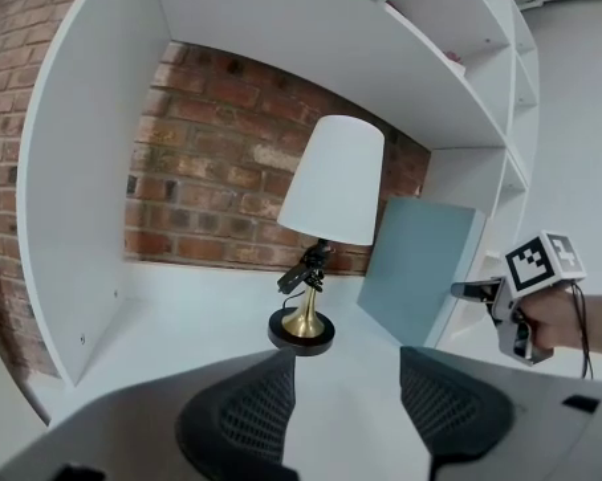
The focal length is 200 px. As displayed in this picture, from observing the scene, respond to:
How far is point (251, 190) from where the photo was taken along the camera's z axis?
0.47 m

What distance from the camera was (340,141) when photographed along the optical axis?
253 millimetres

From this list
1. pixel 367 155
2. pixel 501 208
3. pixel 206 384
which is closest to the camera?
pixel 206 384

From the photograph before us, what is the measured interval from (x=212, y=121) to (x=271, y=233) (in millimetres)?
290

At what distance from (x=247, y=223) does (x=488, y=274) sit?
0.77 m

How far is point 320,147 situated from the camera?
266 mm

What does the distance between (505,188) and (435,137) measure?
0.35 metres

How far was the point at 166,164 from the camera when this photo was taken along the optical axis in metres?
0.40

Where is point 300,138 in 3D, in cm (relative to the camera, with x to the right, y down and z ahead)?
(-0.8, -24.8, 46.6)

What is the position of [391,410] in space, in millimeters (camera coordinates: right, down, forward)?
(120, 251, 217)

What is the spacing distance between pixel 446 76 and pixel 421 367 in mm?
387

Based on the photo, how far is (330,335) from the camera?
35.4 centimetres

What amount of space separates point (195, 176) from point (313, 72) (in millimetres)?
325

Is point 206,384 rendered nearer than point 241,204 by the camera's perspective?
Yes

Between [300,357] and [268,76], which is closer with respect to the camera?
[300,357]

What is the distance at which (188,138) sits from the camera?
0.40m

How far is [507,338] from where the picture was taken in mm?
159

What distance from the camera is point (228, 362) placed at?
7.1 cm

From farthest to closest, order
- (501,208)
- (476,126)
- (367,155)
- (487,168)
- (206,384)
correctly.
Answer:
(501,208)
(487,168)
(476,126)
(367,155)
(206,384)

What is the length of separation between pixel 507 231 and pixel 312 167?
675 mm

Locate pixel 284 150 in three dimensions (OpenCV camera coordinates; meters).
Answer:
(-0.044, -0.213, 0.464)

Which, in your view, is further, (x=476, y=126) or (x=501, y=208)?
(x=501, y=208)

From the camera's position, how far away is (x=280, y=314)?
39.5 centimetres
